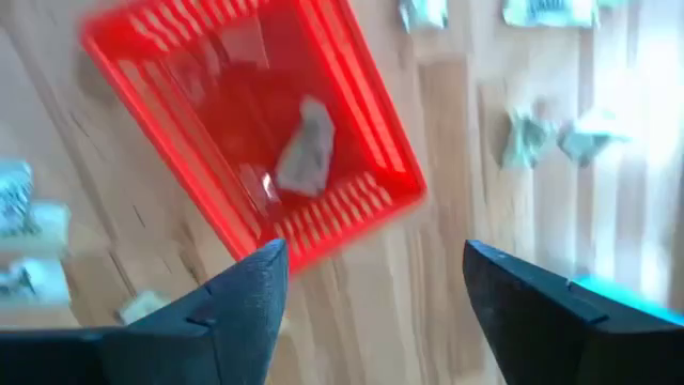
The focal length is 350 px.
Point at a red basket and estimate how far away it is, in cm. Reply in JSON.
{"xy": [212, 64], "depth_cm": 20.8}
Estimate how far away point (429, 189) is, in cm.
26.9
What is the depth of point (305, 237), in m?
0.216
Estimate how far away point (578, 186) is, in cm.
30.2
